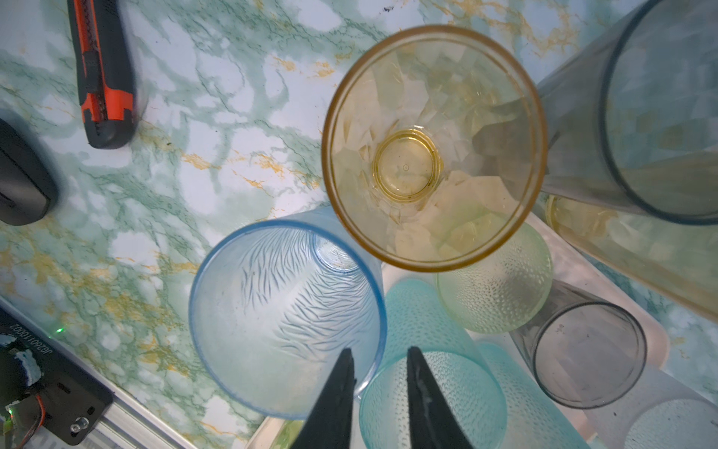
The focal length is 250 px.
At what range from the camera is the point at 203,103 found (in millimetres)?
227

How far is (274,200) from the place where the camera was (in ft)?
0.785

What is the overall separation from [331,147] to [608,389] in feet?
0.761

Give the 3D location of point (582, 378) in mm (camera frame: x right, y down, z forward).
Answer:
(140, 105, 174)

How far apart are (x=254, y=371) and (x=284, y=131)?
0.597 feet

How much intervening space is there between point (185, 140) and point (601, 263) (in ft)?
1.330

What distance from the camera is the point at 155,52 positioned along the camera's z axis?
222 mm

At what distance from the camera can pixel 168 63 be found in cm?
22.3

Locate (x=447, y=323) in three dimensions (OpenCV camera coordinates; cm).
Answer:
(4.2, 6.1, 15.5)

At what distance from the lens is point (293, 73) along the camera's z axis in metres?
0.222

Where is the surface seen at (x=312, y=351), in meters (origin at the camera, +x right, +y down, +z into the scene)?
(-0.039, 0.072, 0.145)

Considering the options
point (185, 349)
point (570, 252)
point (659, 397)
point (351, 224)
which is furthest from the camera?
point (185, 349)

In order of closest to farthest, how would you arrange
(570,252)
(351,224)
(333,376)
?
(333,376), (351,224), (570,252)

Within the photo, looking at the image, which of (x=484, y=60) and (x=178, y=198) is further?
(x=178, y=198)

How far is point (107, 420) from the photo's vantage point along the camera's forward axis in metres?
0.279

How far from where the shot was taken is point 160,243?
248mm

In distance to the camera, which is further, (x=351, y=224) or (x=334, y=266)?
(x=334, y=266)

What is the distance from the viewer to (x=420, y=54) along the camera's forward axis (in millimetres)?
95

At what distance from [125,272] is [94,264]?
3.1 cm

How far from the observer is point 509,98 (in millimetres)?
94

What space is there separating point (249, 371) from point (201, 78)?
234 mm

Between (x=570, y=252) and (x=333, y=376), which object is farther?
(x=570, y=252)
